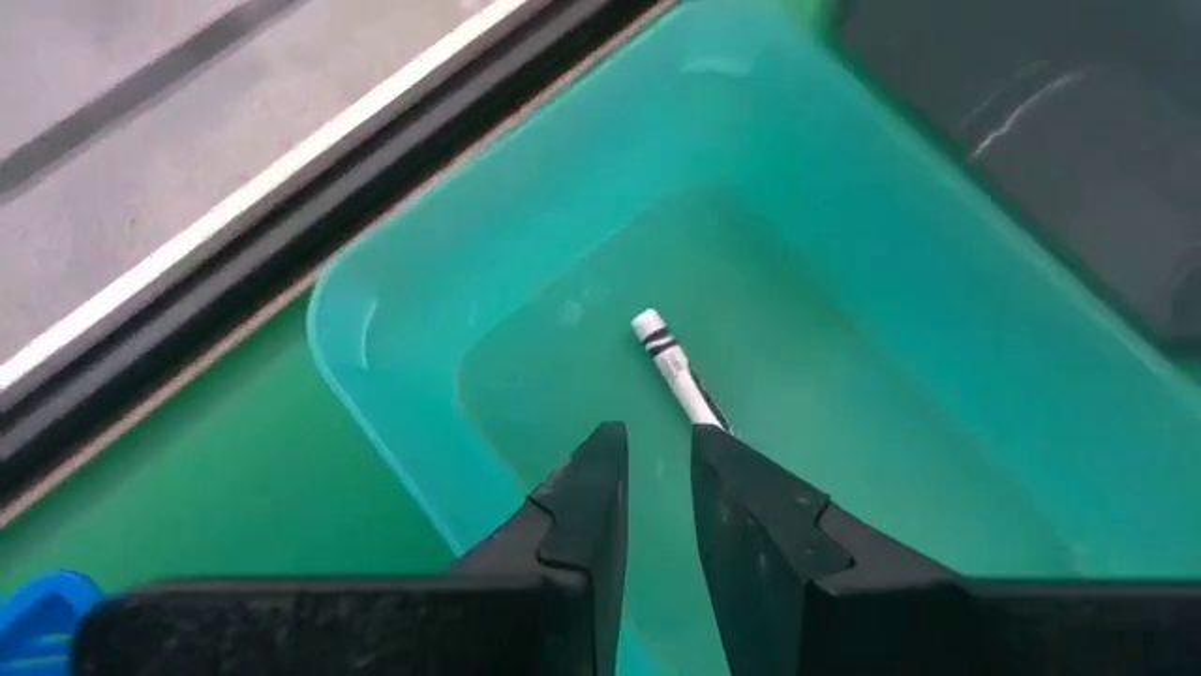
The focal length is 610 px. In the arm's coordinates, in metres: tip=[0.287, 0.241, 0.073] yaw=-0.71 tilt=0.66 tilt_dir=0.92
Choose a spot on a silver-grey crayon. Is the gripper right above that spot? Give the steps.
Silver-grey crayon: at (670, 367)
Going straight down, the gripper lands at: (653, 483)
Gap right in the image ≈ 0.006 m
Gap up in the image ≈ 0.031 m
Image right, in the arm's axes = (cos(yaw), sin(yaw)) = (cos(-0.71), sin(-0.71)) = (0.758, -0.652)
Image up, in the arm's axes = (-sin(yaw), cos(yaw)) = (0.652, 0.758)
Move = gap right × image right + gap up × image up = 0.006 × (0.758, -0.652) + 0.031 × (0.652, 0.758) = (0.025, 0.020) m
Goal = tip + move = (0.287, 0.241) + (0.025, 0.020) = (0.312, 0.261) m
Distance to move = √(0.025² + 0.020²) = 0.032 m
Lined up (within 0.02 m)? 0.032 ≥ 0.02, so no
